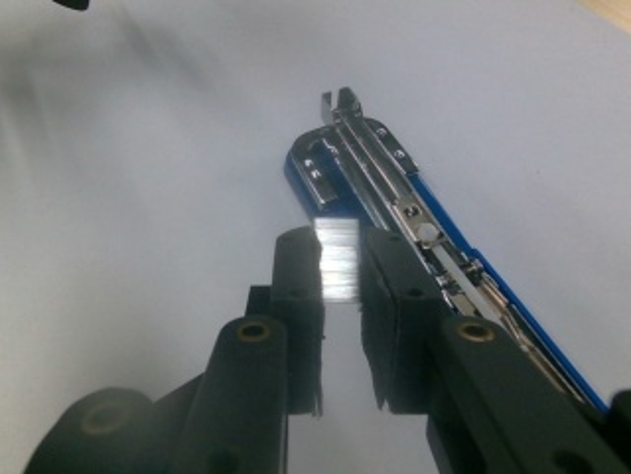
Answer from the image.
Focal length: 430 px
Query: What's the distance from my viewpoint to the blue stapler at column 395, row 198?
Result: 17.9 centimetres
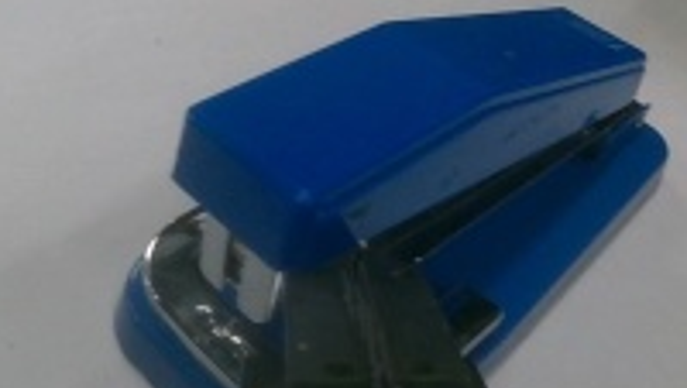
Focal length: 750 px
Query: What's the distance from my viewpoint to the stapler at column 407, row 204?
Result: 9.5 centimetres
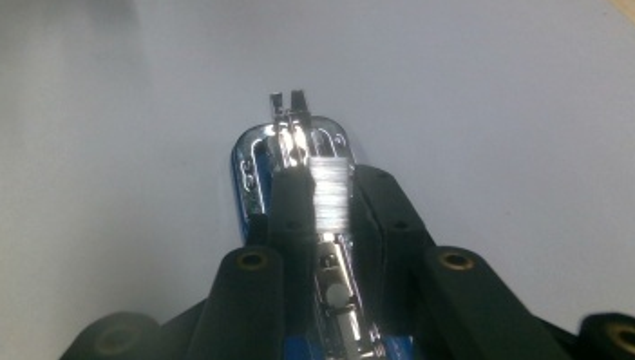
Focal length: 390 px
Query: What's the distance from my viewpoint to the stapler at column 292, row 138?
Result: 15.8 centimetres
